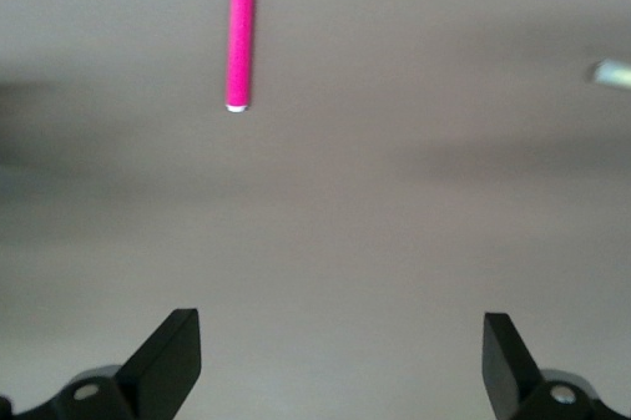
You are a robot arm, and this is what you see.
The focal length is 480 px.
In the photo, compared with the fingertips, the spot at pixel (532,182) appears higher.
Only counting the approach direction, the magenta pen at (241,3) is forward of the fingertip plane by 221 mm.
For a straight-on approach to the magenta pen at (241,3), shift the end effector 91 mm to the left and 145 mm up.
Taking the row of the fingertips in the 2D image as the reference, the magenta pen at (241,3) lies above it.
